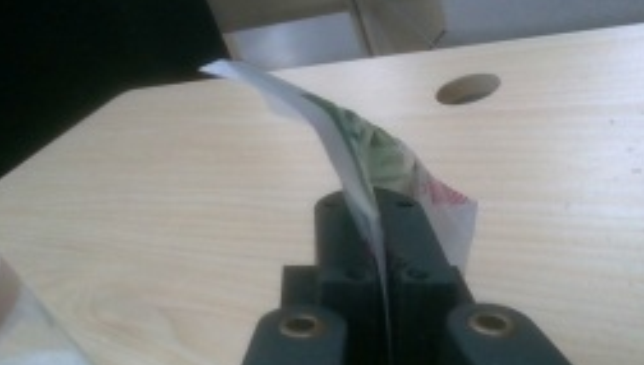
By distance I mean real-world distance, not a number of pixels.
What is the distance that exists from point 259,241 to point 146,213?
13.5 cm

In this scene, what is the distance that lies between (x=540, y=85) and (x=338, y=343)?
37.8cm

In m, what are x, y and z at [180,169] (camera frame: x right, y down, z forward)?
(-0.126, -0.011, 0.493)

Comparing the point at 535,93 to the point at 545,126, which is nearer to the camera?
the point at 545,126

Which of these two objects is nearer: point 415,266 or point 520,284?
point 415,266

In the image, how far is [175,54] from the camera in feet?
4.466

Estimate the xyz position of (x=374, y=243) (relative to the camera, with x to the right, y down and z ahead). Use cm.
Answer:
(0.8, 1.0, 9.0)

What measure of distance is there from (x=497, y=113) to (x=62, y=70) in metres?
1.048

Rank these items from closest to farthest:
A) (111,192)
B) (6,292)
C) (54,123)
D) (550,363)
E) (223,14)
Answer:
(550,363), (6,292), (111,192), (54,123), (223,14)

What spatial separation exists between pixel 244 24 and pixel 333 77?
5.120 ft

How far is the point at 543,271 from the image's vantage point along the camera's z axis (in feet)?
0.851

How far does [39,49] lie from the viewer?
1.133 metres

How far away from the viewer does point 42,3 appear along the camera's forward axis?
1141 mm

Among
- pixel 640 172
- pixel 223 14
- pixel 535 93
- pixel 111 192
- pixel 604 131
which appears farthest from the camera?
pixel 223 14

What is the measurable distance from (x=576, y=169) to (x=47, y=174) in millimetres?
528

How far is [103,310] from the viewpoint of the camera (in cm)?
35.8

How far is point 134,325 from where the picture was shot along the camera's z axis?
333mm

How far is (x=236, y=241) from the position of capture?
1.211 ft

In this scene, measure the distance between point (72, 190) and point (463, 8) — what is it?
5.178ft

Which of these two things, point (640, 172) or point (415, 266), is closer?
point (415, 266)

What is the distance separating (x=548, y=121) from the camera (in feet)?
1.180

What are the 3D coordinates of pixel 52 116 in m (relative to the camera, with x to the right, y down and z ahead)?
(-0.561, -0.138, 1.146)

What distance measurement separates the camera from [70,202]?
518 millimetres
